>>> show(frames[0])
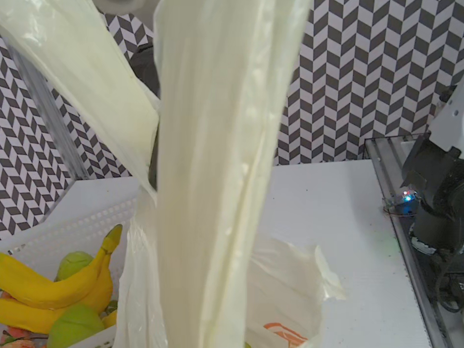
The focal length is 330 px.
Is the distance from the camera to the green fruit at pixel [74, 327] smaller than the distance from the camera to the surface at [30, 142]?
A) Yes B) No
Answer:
A
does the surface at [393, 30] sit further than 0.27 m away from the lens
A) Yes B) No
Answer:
A
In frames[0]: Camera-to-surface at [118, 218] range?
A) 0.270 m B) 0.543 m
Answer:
B
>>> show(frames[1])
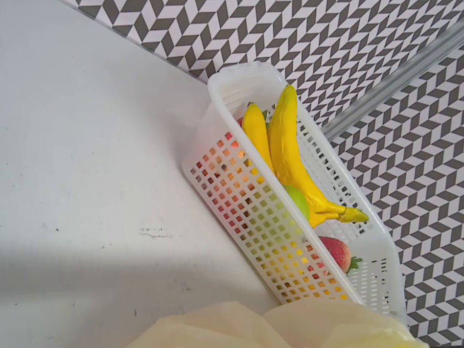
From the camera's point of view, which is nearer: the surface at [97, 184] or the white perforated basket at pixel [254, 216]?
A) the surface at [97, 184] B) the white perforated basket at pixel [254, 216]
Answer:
A
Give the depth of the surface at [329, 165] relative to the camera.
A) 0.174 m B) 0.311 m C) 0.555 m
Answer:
C
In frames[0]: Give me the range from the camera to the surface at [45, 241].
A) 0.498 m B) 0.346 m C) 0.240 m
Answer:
A
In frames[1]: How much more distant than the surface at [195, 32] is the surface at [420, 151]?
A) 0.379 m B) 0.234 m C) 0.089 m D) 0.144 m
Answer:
B
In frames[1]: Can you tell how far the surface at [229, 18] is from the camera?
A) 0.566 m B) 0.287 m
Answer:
A
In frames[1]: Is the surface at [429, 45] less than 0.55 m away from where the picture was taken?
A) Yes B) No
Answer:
B
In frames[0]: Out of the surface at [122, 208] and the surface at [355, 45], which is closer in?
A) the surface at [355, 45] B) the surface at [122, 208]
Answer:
B
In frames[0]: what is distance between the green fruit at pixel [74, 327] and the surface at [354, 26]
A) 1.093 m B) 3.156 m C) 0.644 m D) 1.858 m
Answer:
C
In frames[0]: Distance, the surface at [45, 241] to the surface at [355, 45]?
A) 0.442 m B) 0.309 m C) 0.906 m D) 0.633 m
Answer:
D
